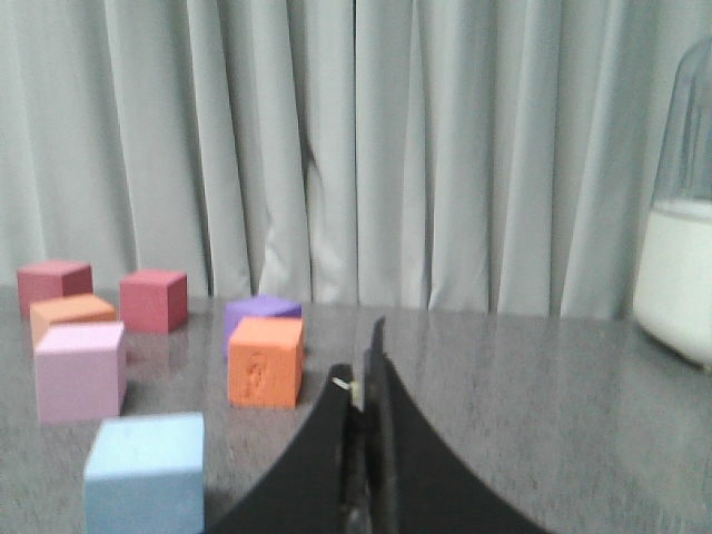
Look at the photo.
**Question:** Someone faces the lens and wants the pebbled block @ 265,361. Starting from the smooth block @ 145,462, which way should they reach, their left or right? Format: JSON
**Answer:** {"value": "left"}

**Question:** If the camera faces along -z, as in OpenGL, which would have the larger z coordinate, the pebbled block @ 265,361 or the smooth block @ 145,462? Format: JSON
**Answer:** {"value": "the smooth block"}

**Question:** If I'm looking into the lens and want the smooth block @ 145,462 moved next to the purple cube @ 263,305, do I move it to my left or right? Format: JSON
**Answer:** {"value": "left"}

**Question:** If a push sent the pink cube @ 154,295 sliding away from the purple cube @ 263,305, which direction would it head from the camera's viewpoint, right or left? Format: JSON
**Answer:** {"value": "left"}

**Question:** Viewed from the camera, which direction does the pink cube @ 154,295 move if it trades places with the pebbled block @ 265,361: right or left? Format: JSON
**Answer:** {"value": "right"}

